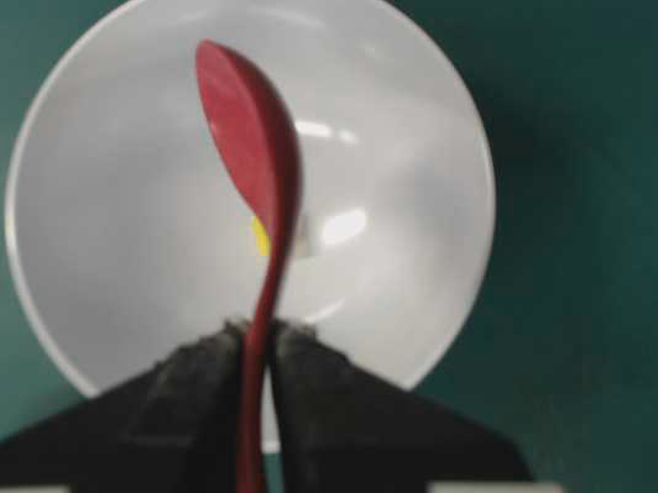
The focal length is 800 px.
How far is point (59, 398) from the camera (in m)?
0.315
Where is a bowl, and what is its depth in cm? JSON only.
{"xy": [400, 161], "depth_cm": 27.1}
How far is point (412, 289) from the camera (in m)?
0.260
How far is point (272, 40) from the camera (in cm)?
26.6
